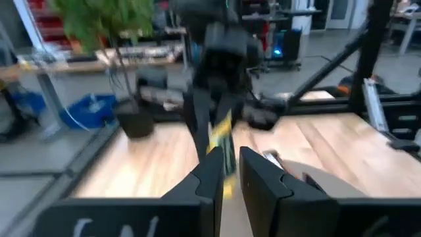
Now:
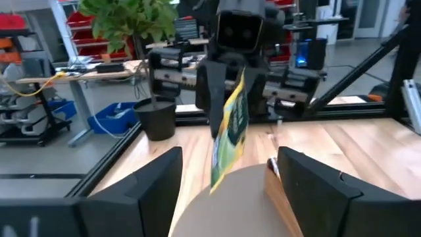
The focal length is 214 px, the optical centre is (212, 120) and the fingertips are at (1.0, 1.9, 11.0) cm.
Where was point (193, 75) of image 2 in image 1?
[179, 97]
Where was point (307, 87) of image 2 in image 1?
[276, 109]
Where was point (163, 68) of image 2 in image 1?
[149, 86]
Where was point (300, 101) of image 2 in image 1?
[270, 119]
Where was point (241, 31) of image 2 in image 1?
[225, 61]
